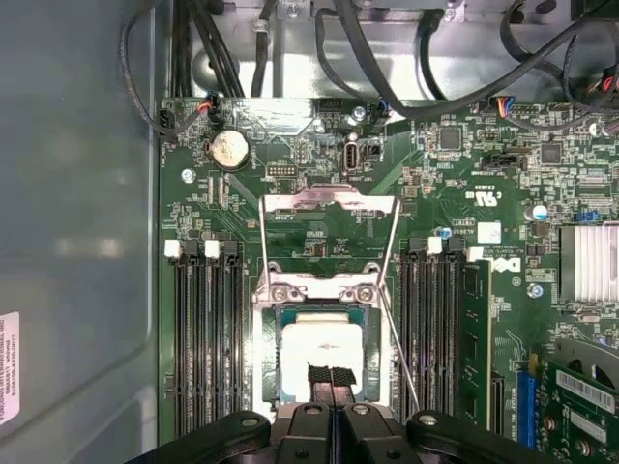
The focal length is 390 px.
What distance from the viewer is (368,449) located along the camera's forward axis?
89 mm

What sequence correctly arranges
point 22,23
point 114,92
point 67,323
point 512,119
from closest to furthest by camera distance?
point 22,23 → point 67,323 → point 114,92 → point 512,119

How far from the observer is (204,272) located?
0.690ft

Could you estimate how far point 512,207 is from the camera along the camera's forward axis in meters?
0.22

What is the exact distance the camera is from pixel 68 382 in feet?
0.44

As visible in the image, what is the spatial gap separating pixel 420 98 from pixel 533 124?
0.216 feet

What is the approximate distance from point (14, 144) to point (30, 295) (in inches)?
1.77

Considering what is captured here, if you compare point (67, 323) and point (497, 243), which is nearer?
point (67, 323)

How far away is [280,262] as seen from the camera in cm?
21.5

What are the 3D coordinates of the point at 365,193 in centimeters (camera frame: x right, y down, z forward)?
(3.2, -2.5, 21.6)

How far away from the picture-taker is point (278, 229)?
0.707 ft

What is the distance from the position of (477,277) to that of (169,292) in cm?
16.4

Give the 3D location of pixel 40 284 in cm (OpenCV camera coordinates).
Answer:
(-8.5, 1.5, 12.0)

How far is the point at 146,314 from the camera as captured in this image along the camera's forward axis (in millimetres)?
204

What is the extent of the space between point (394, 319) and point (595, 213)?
132 mm

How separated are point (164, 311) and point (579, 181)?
24.7 centimetres

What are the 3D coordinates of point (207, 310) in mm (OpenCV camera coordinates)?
(-56, 41, 213)

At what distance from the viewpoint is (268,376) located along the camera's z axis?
0.21 metres

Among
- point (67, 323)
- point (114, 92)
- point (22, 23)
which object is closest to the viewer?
point (22, 23)

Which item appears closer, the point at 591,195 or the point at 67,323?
the point at 67,323

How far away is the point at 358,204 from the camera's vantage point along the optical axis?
0.552ft

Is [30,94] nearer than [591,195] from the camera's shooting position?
Yes

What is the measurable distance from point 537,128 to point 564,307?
0.338 ft
